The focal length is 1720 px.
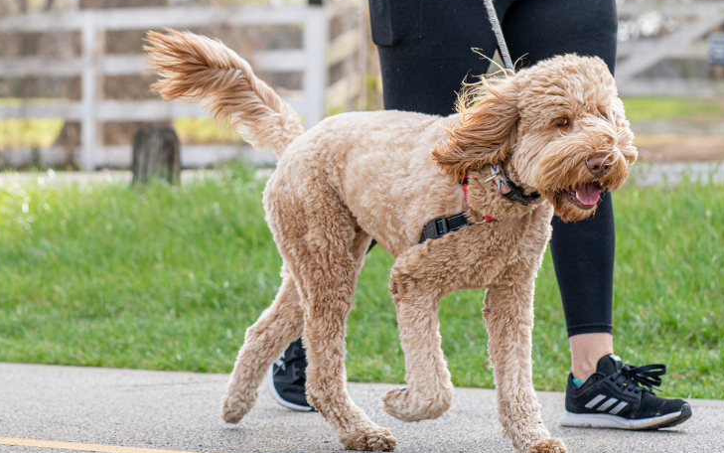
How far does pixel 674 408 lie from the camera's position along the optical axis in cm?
593

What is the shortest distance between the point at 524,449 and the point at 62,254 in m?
7.09

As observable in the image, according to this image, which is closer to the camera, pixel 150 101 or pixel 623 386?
pixel 623 386

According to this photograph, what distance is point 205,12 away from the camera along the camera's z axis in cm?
2283

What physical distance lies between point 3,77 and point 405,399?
19884 millimetres

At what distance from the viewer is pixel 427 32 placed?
19.5 ft

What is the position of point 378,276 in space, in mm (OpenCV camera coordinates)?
(101, 301, 10312)

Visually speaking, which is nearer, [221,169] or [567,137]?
[567,137]

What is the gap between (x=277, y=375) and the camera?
7066 mm

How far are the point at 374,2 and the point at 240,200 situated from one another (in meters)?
6.68

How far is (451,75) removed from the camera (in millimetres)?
6023

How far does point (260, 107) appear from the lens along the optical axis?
6602 mm

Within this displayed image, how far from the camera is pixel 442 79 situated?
6050 mm

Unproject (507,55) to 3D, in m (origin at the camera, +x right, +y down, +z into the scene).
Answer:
(0.47, -0.56, 5.58)

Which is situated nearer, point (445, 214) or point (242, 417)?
point (445, 214)

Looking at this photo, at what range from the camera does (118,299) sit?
1056 cm

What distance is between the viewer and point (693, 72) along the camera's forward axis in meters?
26.8

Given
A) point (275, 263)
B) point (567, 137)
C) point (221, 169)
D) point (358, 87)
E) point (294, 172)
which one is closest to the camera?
point (567, 137)

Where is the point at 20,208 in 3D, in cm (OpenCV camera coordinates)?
(-275, -15, 1381)

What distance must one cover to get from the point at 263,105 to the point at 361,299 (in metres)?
3.52

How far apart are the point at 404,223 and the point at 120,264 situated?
21.1ft

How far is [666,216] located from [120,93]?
46.3 feet

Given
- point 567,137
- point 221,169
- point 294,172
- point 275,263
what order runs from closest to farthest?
point 567,137, point 294,172, point 275,263, point 221,169
